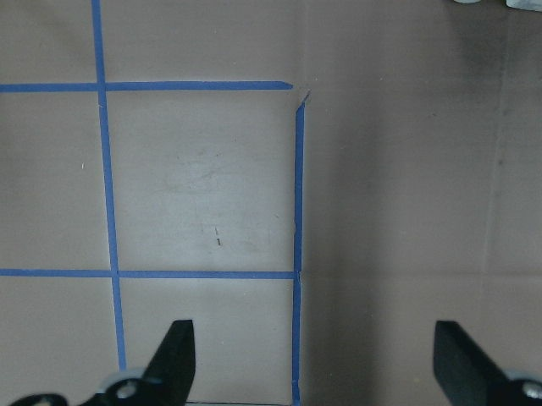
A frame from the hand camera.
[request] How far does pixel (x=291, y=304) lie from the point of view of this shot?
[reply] 51.8 centimeters
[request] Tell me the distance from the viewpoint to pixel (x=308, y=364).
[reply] 53.4 centimeters
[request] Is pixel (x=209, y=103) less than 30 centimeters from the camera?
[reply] no
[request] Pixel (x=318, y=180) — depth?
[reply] 48.6 centimeters
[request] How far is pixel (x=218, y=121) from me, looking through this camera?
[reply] 47.5 centimeters
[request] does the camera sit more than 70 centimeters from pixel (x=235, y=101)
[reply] no
